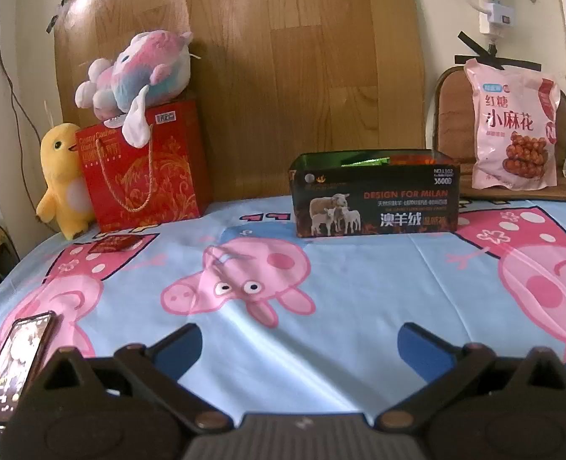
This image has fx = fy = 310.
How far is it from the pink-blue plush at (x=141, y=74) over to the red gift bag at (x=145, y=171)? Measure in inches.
6.2 inches
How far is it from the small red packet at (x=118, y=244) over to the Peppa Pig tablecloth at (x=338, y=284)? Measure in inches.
13.2 inches
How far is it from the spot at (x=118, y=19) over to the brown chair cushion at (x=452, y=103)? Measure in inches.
26.5 inches
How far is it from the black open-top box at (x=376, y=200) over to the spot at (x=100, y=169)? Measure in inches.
17.4 inches
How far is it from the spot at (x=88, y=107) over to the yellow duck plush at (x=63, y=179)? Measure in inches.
5.4 inches
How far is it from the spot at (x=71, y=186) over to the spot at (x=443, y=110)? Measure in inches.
27.6 inches
